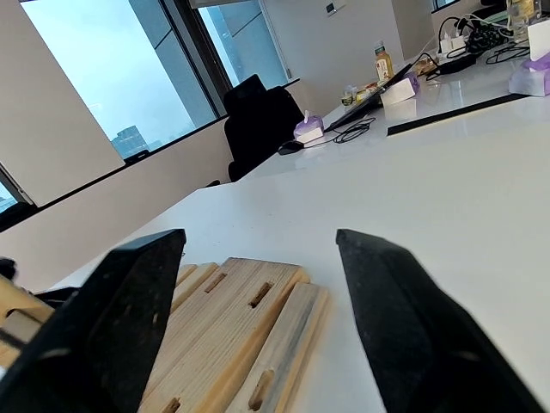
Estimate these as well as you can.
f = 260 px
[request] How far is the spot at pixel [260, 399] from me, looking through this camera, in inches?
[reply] approx. 7.2 in
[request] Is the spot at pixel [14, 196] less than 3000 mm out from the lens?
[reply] yep
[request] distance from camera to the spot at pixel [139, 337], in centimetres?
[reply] approx. 7.1 cm
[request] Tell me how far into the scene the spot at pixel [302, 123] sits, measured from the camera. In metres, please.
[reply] approx. 0.929 m
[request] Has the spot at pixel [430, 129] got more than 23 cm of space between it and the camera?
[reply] yep
